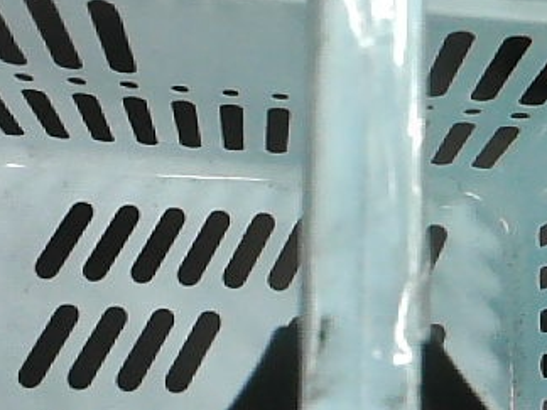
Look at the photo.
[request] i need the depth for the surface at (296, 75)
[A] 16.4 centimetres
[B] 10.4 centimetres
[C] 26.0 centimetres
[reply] [C]
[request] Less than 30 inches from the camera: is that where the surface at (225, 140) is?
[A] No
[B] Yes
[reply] [B]
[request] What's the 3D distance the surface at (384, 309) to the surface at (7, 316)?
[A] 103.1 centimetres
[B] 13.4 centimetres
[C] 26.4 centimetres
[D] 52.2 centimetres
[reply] [C]
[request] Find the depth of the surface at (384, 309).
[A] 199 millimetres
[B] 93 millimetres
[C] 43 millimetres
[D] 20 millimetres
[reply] [B]
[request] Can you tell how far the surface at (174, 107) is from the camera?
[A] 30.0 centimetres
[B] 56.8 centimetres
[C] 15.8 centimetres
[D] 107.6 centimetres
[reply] [A]
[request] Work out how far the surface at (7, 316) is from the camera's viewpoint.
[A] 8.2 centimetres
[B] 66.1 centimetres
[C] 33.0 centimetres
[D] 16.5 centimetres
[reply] [C]
